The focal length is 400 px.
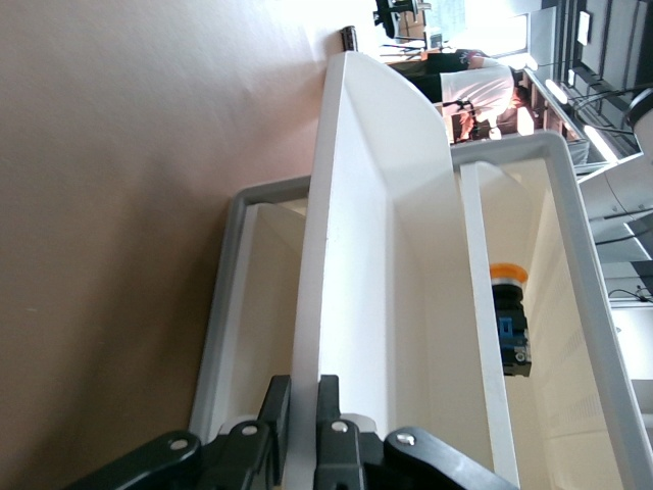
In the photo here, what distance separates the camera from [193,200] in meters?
0.325

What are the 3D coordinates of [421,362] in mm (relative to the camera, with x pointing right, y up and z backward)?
(78, -96, -335)

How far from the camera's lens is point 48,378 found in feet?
0.661

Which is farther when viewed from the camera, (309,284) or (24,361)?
(24,361)

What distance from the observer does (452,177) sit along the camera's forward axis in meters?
0.318

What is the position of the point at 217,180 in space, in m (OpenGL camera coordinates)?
(-0.102, 0.063, -0.361)

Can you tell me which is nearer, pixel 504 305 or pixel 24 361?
pixel 24 361

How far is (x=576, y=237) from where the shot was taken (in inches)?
10.35

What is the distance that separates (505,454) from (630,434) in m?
0.065

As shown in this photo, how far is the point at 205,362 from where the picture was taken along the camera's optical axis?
0.312 m

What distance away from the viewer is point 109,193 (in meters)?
0.248

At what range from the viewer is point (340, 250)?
233mm

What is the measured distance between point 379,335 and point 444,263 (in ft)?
0.452

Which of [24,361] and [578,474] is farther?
[578,474]

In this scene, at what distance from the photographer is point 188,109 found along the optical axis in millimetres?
330

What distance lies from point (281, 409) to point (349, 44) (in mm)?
848

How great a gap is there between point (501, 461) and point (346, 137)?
21.8 centimetres

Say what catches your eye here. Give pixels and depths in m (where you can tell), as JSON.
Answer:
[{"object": "thin white panel", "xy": [337, 254]}, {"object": "orange-capped button", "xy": [509, 327], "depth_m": 0.279}]
